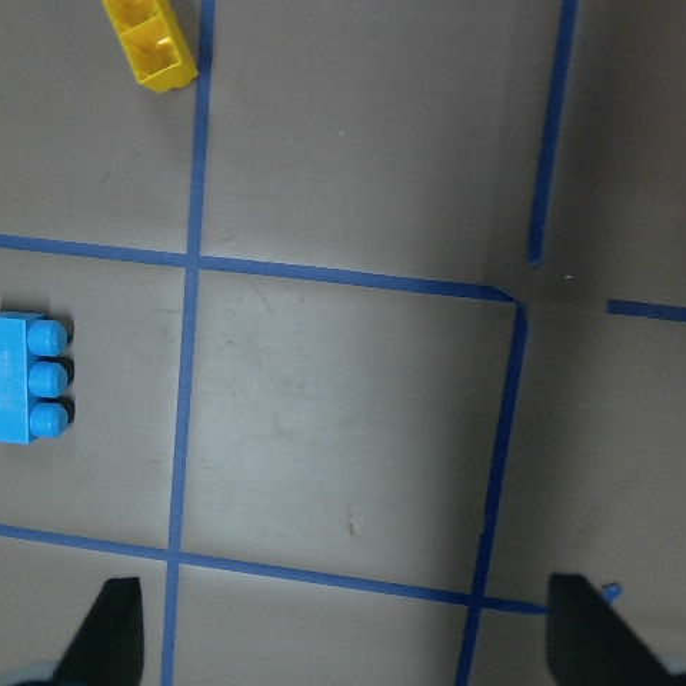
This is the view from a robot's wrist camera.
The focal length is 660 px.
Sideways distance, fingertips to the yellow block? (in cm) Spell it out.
Left by eleven centimetres.
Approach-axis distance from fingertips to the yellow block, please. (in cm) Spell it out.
Twenty-eight centimetres.
